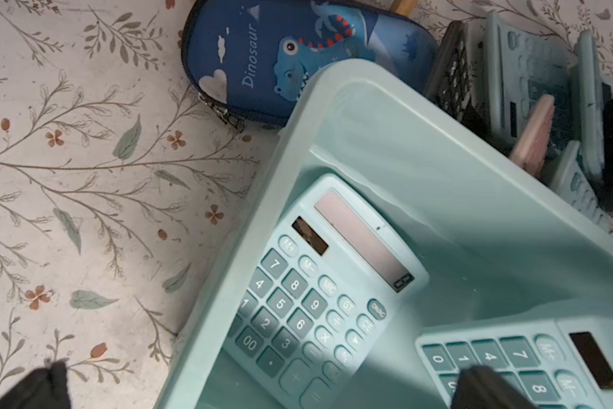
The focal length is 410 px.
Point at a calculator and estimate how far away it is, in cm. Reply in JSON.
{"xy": [339, 270], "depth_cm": 31.4}
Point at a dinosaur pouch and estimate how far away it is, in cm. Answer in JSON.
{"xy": [265, 33], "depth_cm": 32.3}
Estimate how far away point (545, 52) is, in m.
0.44
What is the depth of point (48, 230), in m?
0.29
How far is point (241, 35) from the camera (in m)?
0.32
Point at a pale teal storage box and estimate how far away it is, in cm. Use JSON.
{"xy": [449, 217], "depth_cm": 29.8}
